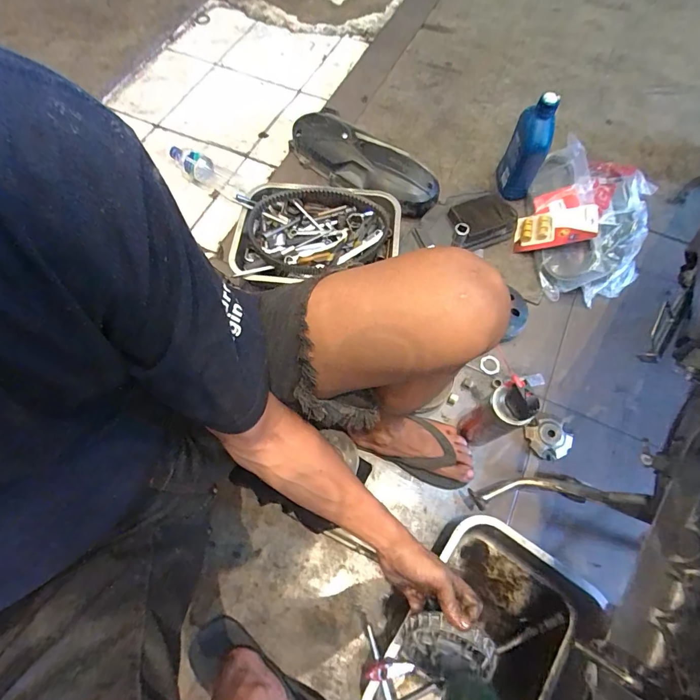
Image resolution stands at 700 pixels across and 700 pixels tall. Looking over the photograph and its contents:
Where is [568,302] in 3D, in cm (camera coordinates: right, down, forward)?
(49.8, -10.8, 87.4)

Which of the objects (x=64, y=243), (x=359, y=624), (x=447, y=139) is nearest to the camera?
(x=64, y=243)

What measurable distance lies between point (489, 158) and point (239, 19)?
1182 mm

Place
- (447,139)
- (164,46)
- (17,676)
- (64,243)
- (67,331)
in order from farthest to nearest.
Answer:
(164,46)
(447,139)
(17,676)
(67,331)
(64,243)

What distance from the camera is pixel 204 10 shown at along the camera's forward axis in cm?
152.1

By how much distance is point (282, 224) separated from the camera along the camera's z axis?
2.993 feet

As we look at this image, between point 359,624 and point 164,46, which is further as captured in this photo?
point 164,46

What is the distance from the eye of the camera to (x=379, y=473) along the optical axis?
0.743 m

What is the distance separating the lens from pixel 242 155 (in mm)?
1145

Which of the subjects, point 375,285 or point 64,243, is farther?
point 375,285

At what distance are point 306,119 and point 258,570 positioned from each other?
1.085 meters

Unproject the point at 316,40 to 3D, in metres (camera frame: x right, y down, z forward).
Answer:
(-0.119, -1.110, 1.373)

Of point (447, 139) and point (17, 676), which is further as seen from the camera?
point (447, 139)

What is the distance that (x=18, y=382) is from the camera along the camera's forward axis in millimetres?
216

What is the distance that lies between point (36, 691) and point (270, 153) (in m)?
1.198

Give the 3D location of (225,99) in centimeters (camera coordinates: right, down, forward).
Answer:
(-44.3, -89.2, 136.2)

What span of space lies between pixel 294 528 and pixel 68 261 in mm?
626

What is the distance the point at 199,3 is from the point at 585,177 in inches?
64.63

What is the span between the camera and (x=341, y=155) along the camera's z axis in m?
1.013

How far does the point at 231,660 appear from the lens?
0.572m

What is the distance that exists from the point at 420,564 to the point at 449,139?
1.082 meters

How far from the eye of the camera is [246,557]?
0.674m

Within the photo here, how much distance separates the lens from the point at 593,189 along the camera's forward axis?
925 millimetres
